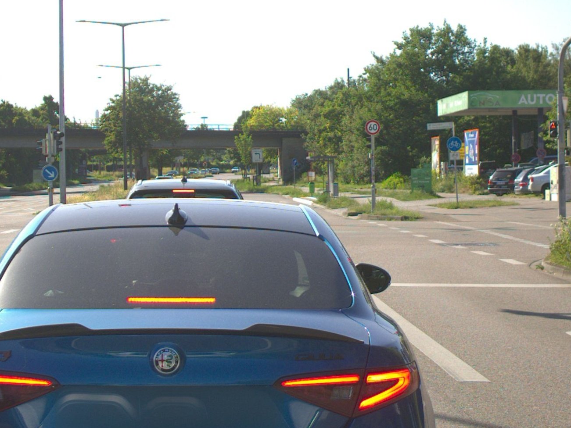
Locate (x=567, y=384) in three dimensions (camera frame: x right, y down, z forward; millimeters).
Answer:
(2122, 1272, 11401)

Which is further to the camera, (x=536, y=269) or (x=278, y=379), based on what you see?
(x=536, y=269)

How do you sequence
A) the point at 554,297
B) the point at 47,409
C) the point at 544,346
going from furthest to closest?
the point at 554,297 → the point at 544,346 → the point at 47,409

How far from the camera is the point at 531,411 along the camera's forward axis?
9.94 meters

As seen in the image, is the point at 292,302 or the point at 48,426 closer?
the point at 48,426

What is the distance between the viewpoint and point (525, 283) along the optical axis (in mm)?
21765

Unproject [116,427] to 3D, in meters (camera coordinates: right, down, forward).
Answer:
(-0.52, 0.65, 4.61)

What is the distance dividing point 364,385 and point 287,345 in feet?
1.04

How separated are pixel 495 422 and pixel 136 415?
5.32m

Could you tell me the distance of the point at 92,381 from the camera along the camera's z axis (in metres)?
4.58

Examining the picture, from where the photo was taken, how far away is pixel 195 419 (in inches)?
181

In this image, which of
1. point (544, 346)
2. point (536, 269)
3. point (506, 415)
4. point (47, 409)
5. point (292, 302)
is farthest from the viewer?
point (536, 269)

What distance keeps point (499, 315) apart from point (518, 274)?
6.71 metres

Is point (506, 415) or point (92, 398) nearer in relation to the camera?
point (92, 398)

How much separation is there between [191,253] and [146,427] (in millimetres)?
745

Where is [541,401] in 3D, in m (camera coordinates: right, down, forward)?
(1.75, 1.27, 10.35)

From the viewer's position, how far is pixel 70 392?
455 centimetres

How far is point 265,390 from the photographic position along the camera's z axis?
4589mm

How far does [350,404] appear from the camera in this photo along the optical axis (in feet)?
15.4

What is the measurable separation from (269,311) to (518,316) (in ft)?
41.2

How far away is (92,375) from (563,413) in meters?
5.97

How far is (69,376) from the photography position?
458cm

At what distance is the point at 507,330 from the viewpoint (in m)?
15.5
